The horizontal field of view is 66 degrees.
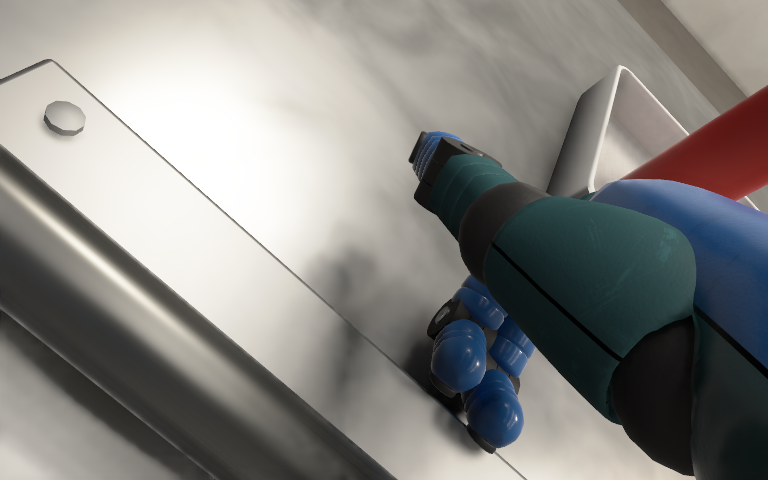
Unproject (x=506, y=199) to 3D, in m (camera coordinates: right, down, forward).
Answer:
(0.023, -0.008, 0.113)

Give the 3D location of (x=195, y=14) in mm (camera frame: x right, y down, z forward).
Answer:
(-60, -71, 189)

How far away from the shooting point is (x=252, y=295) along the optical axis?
5.41 inches

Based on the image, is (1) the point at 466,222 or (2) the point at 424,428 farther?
(2) the point at 424,428

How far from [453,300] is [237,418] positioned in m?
0.084

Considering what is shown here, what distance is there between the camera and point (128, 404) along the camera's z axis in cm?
9.9

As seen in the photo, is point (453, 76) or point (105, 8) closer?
point (105, 8)

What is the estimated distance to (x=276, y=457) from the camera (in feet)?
0.331

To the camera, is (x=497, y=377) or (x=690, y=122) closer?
(x=497, y=377)

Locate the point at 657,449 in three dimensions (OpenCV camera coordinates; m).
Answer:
(0.036, 0.028, 0.079)

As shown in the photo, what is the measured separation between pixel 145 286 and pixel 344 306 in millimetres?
74

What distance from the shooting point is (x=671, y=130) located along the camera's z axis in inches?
13.10

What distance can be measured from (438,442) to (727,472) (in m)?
0.092

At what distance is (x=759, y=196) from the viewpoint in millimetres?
465

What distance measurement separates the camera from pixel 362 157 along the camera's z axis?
20.4 cm

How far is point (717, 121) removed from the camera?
256 millimetres

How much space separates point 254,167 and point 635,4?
4242 millimetres

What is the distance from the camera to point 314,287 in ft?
0.540

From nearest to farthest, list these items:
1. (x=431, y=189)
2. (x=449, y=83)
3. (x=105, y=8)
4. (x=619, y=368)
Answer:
1. (x=619, y=368)
2. (x=431, y=189)
3. (x=105, y=8)
4. (x=449, y=83)

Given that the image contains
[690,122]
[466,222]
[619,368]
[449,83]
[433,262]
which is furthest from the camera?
[690,122]

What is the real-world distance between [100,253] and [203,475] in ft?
0.152

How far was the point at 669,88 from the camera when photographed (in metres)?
0.461

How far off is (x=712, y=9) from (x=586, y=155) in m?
4.798
